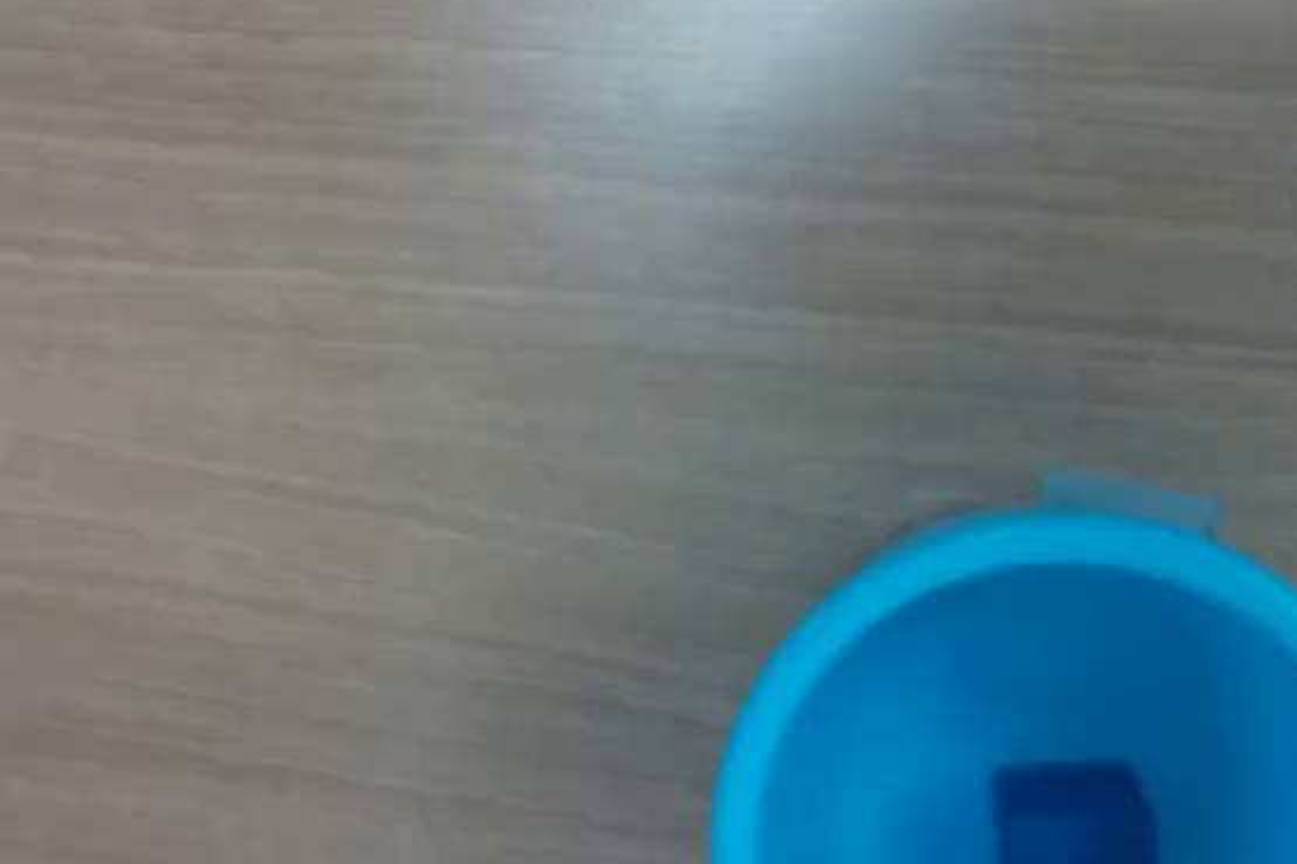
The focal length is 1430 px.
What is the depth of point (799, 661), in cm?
20.3
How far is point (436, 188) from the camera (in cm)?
27.2
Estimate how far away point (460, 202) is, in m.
0.27
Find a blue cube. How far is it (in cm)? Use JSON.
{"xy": [1080, 860], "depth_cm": 24.8}
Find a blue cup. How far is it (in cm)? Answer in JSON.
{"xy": [1026, 638], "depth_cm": 26.8}
